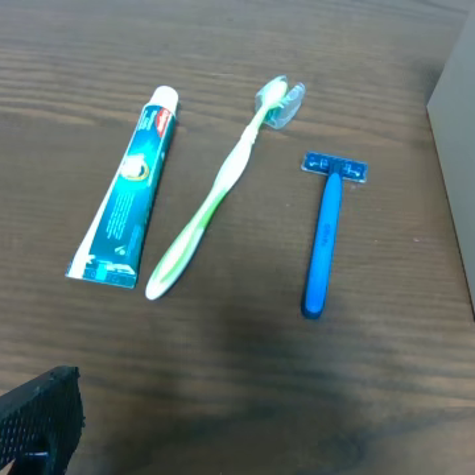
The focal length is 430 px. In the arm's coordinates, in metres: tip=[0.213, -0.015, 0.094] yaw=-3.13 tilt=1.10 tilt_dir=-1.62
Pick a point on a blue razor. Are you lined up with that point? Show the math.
Blue razor: pixel (342, 169)
Spot straight below the gripper: (245, 468)
Gap right in the image ≈ 0.054 m
Gap up in the image ≈ 0.173 m
Image right, in the arm's axes = (cos(yaw), sin(yaw)) = (cos(-3.13), sin(-3.13)) = (-1.000, -0.012)
Image up, in the arm's axes = (-sin(yaw), cos(yaw)) = (0.012, -1.000)
Move = gap right × image right + gap up × image up = 0.054 × (-1.000, -0.012) + 0.173 × (0.012, -1.000) = (-0.052, -0.174) m
Target = tip + move = (0.213, -0.015) + (-0.052, -0.174) = (0.161, -0.189) m
Length of the move = √((-0.052)² + (-0.174)²) = 0.182 m
Lined up (within 0.02 m)? 0.182 ≥ 0.02, so no
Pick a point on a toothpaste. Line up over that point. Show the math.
Toothpaste: pixel (104, 264)
Spot straight below the gripper: (245, 468)
Gap right in the image ≈ -0.077 m
Gap up in the image ≈ 0.090 m
Image right, in the arm's axes = (cos(yaw), sin(yaw)) = (cos(-3.13), sin(-3.13)) = (-1.000, -0.012)
Image up, in the arm's axes = (-sin(yaw), cos(yaw)) = (0.012, -1.000)
Move = gap right × image right + gap up × image up = -0.077 × (-1.000, -0.012) + 0.090 × (0.012, -1.000) = (0.078, -0.089) m
Target = tip + move = (0.213, -0.015) + (0.078, -0.089) = (0.291, -0.104) m
Length of the move = √(0.078² + (-0.089)²) = 0.118 m
Lined up before moving (within 0.02 m)? 0.118 ≥ 0.02, so no
